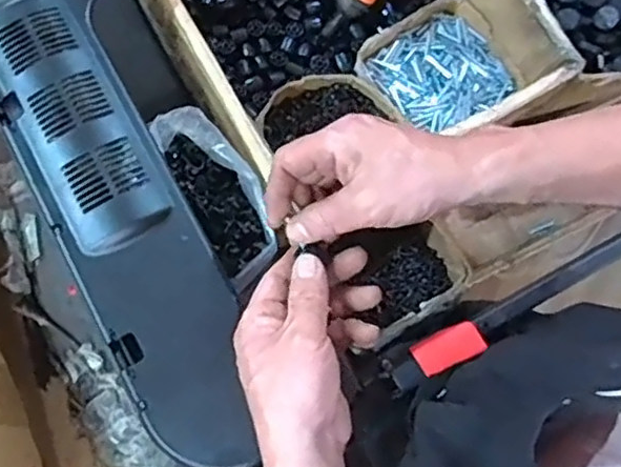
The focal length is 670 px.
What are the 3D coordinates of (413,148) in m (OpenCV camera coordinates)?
(0.065, -0.057, 0.452)

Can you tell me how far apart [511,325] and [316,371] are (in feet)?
0.696

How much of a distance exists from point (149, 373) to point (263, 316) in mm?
121

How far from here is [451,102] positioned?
2.609 ft

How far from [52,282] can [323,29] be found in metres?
0.452

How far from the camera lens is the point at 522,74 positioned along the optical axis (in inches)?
31.10

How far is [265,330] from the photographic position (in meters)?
0.478

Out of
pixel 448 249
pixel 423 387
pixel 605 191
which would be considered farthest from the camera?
pixel 448 249

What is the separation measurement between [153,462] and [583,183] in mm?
394

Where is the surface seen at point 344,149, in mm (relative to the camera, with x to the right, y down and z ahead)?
(21, -58, 462)

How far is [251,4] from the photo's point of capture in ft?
2.621

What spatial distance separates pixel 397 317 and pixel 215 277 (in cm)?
27.3

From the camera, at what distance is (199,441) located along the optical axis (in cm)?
53.3

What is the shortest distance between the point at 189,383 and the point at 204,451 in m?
0.053

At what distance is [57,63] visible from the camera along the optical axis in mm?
552

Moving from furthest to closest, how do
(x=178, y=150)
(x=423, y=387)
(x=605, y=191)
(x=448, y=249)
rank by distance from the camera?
1. (x=448, y=249)
2. (x=178, y=150)
3. (x=423, y=387)
4. (x=605, y=191)

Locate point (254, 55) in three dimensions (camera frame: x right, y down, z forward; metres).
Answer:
(-0.070, -0.216, 0.796)

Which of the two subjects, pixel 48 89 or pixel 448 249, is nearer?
pixel 48 89

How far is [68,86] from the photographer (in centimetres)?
55.0

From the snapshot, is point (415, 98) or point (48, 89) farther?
point (415, 98)

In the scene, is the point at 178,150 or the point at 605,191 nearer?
the point at 605,191

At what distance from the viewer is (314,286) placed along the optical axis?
0.483 metres

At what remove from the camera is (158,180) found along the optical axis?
0.555 m
